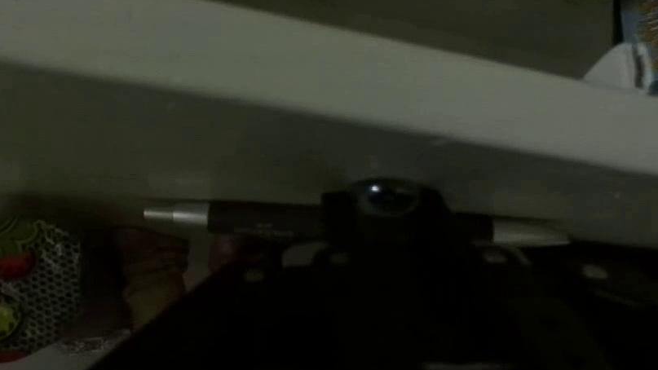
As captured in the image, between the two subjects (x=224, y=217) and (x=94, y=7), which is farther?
(x=224, y=217)

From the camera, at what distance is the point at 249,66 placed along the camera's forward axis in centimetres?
11.4

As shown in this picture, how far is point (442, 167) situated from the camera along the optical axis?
0.486 ft

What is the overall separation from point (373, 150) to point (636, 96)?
65 mm

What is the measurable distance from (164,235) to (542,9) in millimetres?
436

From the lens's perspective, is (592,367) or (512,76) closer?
(592,367)

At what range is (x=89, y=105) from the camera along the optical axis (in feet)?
0.39

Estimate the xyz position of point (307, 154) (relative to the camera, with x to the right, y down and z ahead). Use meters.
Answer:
(-0.005, -0.007, 0.143)

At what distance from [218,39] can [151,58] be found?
1.4 cm

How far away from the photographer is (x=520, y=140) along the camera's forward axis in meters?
0.13

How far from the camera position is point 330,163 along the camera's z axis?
0.15 metres

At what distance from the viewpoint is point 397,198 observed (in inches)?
6.43

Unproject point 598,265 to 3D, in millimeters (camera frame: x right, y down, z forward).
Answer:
(53, 16, 126)

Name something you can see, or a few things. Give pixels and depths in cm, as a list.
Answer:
- patterned packet [3,295]: 18.2 cm

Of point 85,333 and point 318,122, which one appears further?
point 85,333

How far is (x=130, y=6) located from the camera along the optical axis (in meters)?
0.11

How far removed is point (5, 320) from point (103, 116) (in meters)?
0.10

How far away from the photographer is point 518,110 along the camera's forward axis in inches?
5.33
